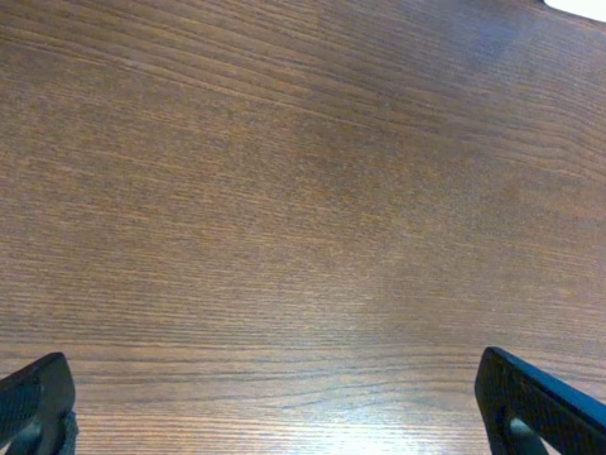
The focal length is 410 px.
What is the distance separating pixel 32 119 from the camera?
0.193 m

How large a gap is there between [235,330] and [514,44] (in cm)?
26.5

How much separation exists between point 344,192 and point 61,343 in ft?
0.567

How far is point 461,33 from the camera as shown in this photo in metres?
0.275

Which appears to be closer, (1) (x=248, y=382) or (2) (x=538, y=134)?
(1) (x=248, y=382)

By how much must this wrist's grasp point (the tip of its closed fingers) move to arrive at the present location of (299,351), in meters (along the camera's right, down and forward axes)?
(0.005, 0.038, 0.143)

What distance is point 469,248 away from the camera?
0.276 metres

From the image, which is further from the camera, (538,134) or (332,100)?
(538,134)

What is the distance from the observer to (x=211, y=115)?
22.2 centimetres

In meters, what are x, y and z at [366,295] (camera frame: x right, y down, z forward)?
(0.038, 0.041, 0.252)

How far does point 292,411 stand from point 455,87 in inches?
8.92

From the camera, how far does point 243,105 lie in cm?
22.7

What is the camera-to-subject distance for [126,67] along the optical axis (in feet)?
0.681

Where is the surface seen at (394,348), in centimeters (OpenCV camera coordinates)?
(5.6, 7.5, 25.8)

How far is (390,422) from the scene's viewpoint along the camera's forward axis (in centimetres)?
25.7

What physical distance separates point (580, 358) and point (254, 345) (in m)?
0.242

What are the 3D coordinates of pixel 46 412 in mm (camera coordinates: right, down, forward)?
(-53, 38, 81)

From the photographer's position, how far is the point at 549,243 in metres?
0.298

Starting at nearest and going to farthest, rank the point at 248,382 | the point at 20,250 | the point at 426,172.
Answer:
the point at 20,250
the point at 248,382
the point at 426,172

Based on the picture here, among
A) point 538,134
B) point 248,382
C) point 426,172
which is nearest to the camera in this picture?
point 248,382

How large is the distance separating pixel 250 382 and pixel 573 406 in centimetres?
18.4

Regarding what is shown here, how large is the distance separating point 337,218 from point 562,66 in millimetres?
205

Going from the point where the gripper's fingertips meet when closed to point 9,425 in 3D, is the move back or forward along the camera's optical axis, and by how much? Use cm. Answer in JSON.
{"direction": "back", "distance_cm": 2.5}

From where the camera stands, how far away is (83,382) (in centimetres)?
20.1

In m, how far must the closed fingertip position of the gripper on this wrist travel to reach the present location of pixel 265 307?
0.138

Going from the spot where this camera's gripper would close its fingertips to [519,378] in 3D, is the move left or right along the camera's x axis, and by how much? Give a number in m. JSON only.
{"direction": "right", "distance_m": 0.050}

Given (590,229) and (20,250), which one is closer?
(20,250)
